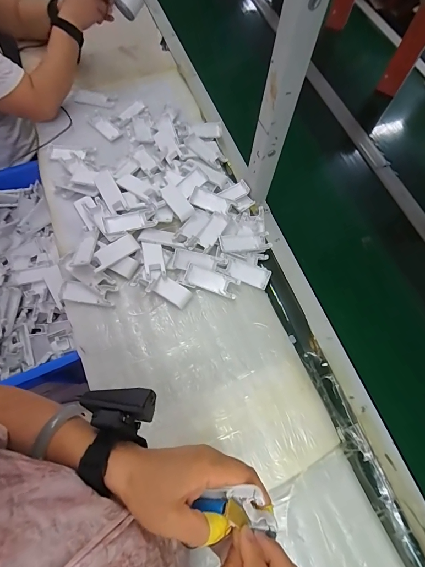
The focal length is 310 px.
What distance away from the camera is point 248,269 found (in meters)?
0.611

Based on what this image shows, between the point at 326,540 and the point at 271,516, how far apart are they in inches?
11.84

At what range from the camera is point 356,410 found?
540 mm

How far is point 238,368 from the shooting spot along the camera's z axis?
1.798ft

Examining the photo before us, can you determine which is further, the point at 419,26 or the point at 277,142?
the point at 419,26

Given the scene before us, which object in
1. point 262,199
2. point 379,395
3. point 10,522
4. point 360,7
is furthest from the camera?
point 360,7

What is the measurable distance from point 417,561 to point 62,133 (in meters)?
1.038

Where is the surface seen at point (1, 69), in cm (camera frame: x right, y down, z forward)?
(-43.6, -44.3, 64.1)

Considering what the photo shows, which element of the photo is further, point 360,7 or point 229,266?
point 360,7

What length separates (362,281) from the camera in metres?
0.635

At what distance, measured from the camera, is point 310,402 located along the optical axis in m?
0.523

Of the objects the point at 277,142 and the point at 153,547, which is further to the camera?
the point at 277,142

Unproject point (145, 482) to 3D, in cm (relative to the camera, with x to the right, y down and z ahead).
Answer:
(-5.6, 16.7, 26.0)

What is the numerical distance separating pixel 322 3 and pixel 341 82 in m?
1.280

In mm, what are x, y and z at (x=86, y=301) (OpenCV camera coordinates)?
(-231, 33, 567)

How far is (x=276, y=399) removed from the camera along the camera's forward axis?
0.523 metres

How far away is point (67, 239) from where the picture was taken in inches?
24.05

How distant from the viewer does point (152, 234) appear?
632 millimetres

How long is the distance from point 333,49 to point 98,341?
1.460m

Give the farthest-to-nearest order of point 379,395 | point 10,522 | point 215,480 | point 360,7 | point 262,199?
point 360,7
point 262,199
point 379,395
point 215,480
point 10,522

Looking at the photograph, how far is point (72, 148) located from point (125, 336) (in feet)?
1.527

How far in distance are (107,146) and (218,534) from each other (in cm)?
74.8

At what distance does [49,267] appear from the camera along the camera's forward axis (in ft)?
2.236
